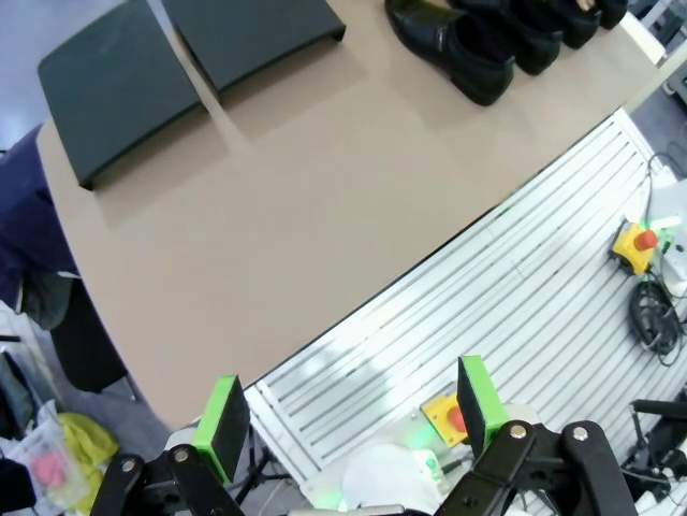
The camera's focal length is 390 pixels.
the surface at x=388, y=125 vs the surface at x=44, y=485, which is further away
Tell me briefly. I'd go with the surface at x=44, y=485.
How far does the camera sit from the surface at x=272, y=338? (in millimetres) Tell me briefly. 494 mm from the camera.
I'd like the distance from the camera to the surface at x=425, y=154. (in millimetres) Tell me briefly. Around 542 mm.
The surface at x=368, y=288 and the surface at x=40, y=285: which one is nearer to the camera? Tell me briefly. The surface at x=368, y=288 is closest.
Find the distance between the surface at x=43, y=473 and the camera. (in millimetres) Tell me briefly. I'd say 1084 mm.
